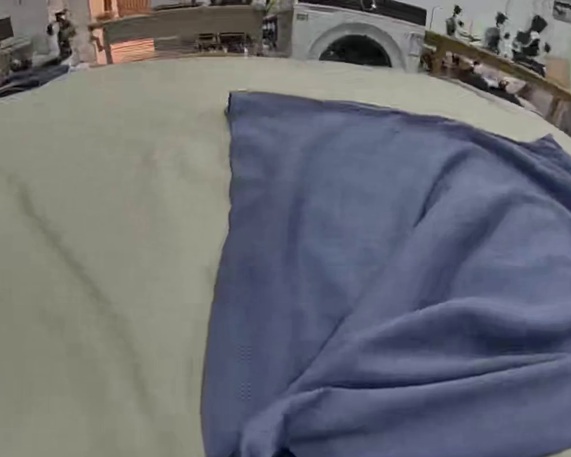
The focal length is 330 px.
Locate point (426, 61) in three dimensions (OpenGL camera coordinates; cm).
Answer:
(67.5, 83.3, -141.5)

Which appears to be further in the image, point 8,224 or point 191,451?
point 8,224

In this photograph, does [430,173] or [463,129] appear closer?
[430,173]

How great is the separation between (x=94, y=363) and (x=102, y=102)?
482mm

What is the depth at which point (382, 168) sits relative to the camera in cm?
29.4

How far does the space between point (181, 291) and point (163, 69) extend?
0.722m

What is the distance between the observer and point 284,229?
21.5 centimetres

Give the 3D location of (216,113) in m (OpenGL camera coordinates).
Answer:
(-0.084, 0.149, -0.404)

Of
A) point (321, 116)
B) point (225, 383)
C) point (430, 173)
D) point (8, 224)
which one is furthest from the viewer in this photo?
point (321, 116)

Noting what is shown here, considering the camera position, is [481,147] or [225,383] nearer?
[225,383]

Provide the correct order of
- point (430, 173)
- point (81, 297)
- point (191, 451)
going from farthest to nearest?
point (430, 173), point (81, 297), point (191, 451)

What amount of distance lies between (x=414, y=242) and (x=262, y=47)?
5.503 feet

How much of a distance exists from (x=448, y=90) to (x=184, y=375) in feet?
3.241

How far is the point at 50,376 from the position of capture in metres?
0.114

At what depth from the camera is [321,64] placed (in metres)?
0.878

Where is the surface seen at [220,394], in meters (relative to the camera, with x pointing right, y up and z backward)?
(-0.027, -0.070, -0.125)

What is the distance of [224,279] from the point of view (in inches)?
6.92

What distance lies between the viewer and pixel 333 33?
1294 mm

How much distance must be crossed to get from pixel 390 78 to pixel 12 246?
2.879 ft

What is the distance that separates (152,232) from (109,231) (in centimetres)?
3.1

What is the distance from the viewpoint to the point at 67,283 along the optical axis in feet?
0.526

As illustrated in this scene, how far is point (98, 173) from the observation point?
26.4 cm

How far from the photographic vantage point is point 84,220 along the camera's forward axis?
0.208 meters
